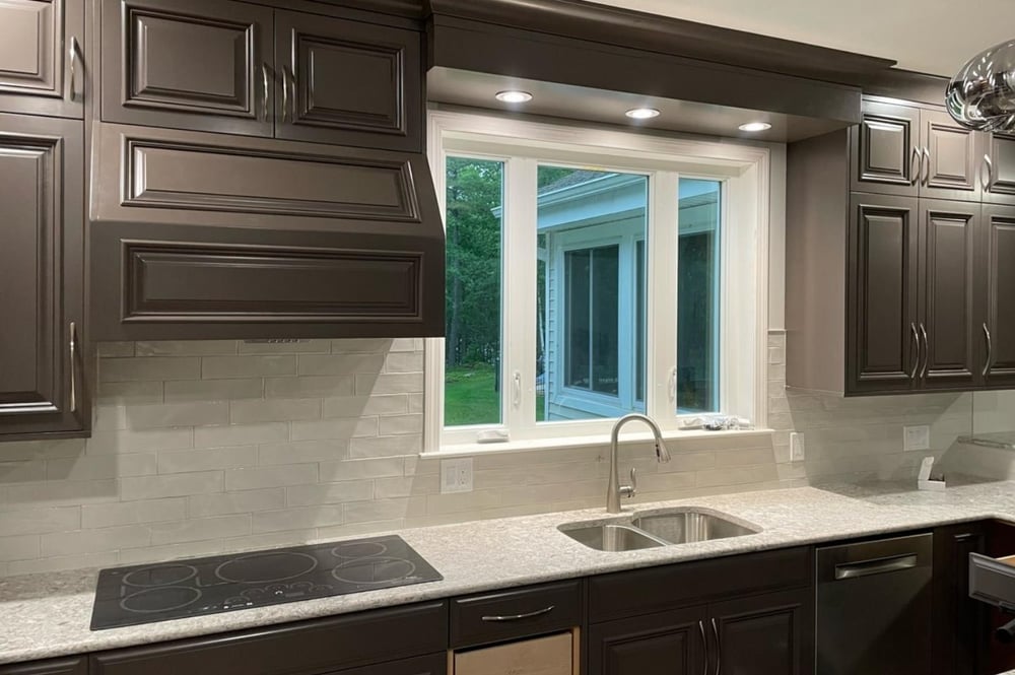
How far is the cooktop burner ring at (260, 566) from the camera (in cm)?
234.8
